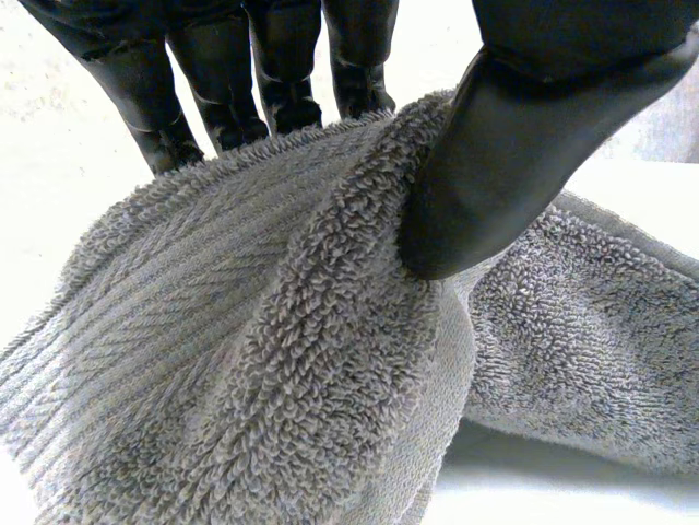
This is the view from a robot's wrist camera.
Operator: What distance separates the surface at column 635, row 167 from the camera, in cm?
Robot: Roughly 78.8 cm.
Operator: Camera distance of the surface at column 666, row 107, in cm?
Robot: About 99.5 cm.
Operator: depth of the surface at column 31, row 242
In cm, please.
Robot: It's about 57.9 cm away.
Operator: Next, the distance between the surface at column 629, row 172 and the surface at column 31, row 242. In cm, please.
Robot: Straight line: 96.8 cm.
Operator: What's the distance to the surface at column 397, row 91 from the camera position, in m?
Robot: It's roughly 0.733 m from the lens.
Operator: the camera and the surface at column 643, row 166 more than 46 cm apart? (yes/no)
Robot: Yes
